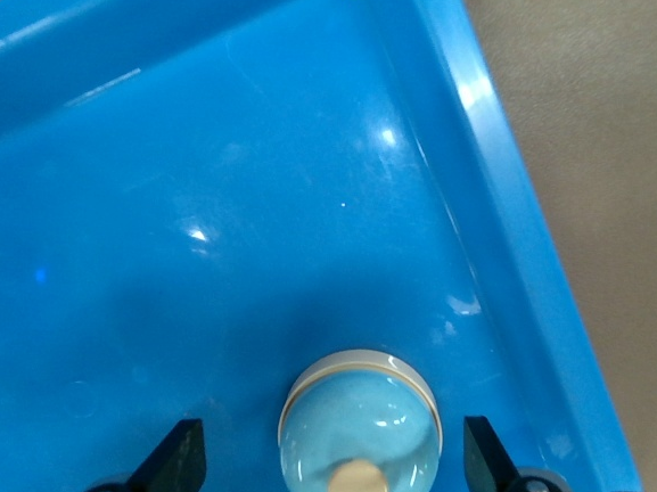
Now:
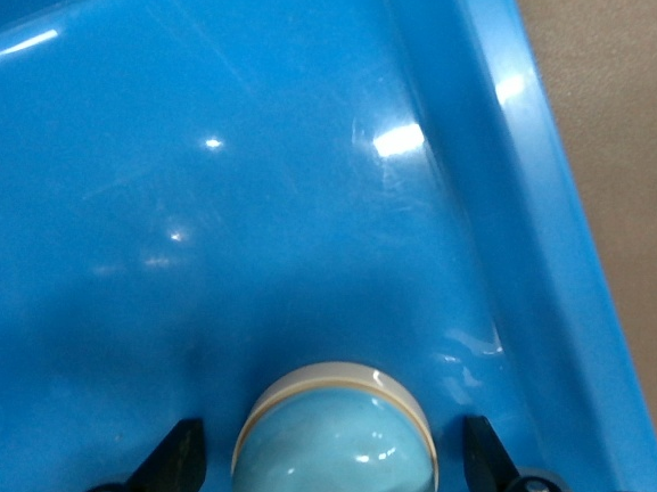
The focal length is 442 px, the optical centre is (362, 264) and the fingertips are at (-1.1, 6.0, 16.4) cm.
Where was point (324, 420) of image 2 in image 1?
[350, 395]
